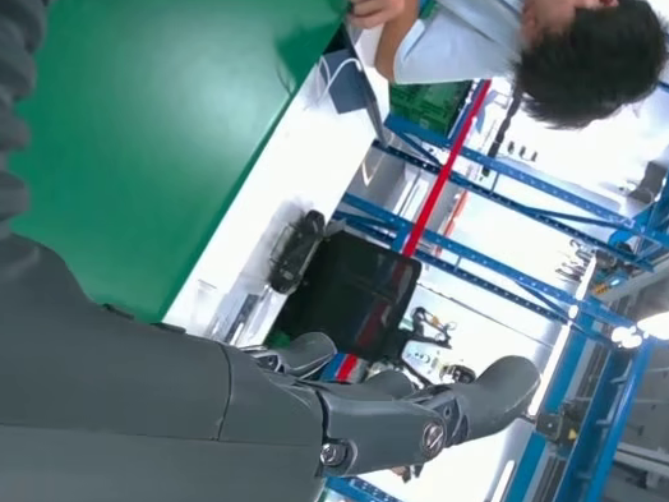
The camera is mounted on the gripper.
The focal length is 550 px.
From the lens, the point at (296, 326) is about 2.1 m away.
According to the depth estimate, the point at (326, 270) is 2.0 m from the camera.
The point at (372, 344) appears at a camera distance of 2.0 m.
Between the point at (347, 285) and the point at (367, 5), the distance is 1.3 m.
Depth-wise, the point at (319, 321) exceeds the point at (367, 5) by 1.2 m.
